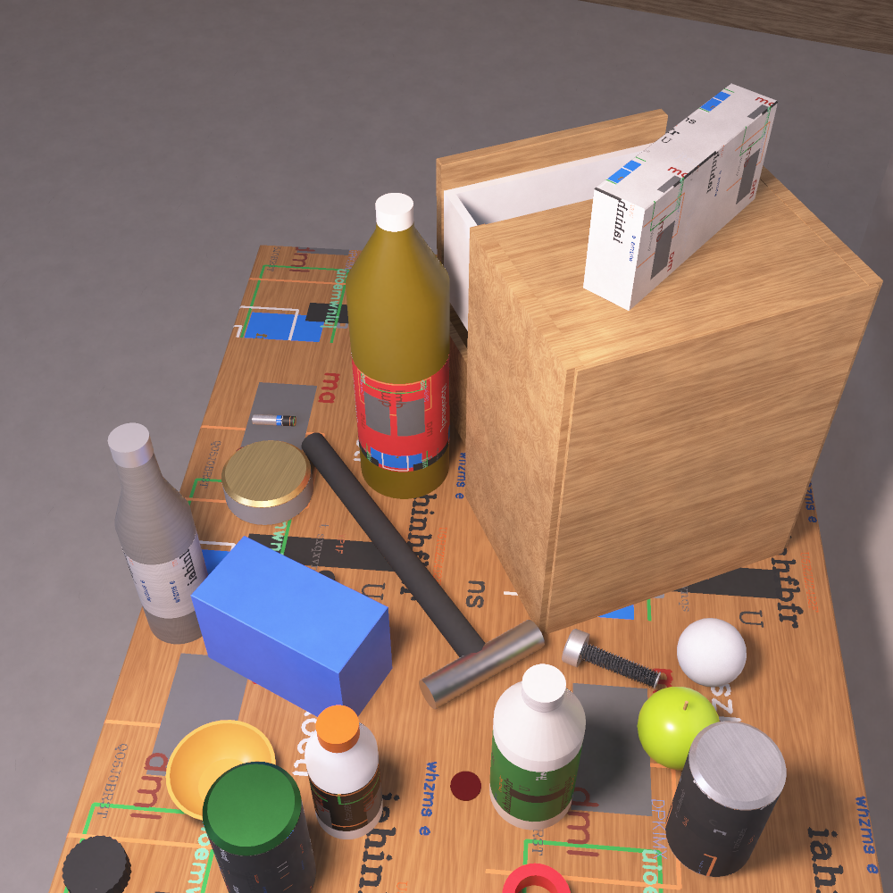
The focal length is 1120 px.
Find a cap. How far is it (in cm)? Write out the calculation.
Pixel: (96, 866)
Opposite edges: (63, 863), (130, 863)
Apparent size = 130 - 63 = 67 px
Real size: about 4.9 cm
Distance from the camera = focal length * real size / apparent size = 1120 * 4.9 / 67 = 81.9 cm
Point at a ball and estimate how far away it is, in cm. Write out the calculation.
Pixel: (711, 652)
Opposite edges: (677, 652), (746, 652)
Apparent size = 746 - 677 = 69 px
Real size: about 5.5 cm
Distance from the camera = focal length * real size / apparent size = 1120 * 5.5 / 69 = 89.3 cm
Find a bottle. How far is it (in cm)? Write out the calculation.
Pixel: (536, 749)
Opposite edges: (492, 744), (580, 750)
Apparent size = sqrt((580 - 492)^2 + (750 - 744)^2) = 88 px
Real size: about 6.3 cm
Distance from the camera = focal length * real size / apparent size = 1120 * 6.3 / 88 = 80.2 cm
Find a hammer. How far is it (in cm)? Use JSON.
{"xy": [425, 589], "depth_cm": 98.3}
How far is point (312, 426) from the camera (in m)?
1.152
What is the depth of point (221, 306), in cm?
255.1
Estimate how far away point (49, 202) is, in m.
2.827
